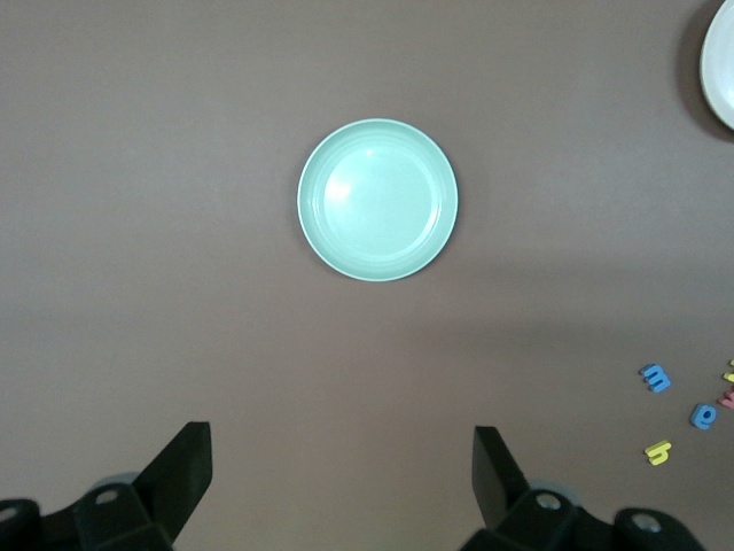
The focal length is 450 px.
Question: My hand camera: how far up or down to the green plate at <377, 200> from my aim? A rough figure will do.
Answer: Looks like 129 millimetres up.

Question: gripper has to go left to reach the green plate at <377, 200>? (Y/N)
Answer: N.

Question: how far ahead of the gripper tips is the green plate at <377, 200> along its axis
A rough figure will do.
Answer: 422 millimetres more.

